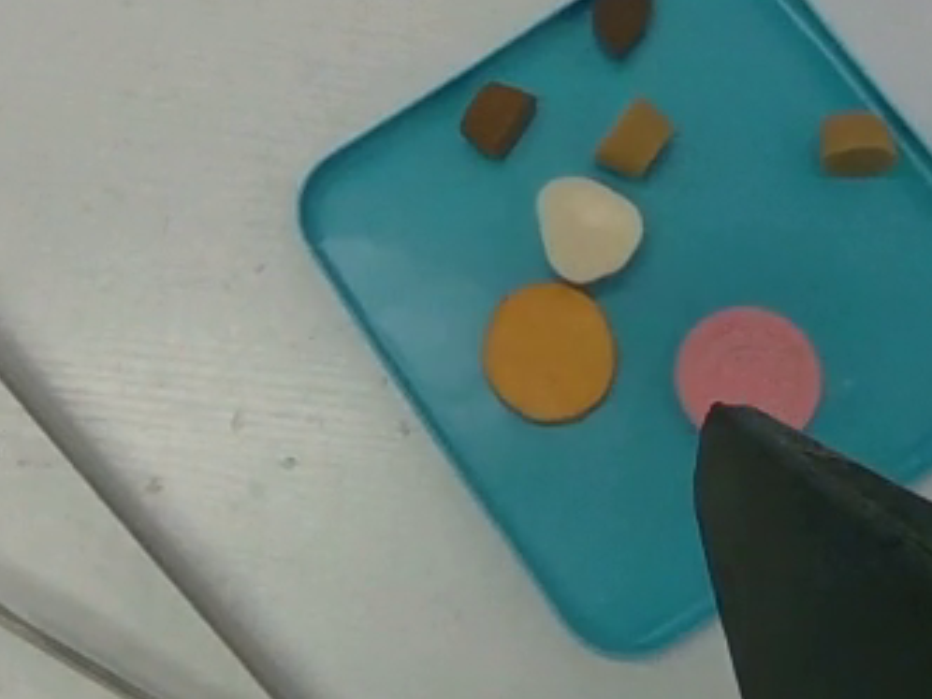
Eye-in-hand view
If the photo were rotated 180 degrees, would the pink cookie be to the right or left of the orange round?

left

Would a gripper starting at the left edge of the image have less or more risk of hitting the pink cookie than one at the right edge?

less

Would taping a card over the right half of the image leave the teal plate at [874, 256] mostly uncovered?

no

